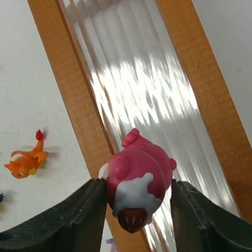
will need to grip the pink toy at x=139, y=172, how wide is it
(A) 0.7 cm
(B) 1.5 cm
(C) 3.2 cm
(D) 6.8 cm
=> (C) 3.2 cm
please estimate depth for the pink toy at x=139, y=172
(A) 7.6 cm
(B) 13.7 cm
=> (B) 13.7 cm
